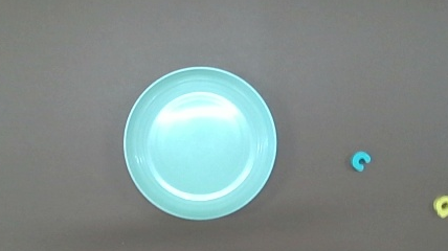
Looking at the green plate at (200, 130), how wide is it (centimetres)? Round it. About 20cm.
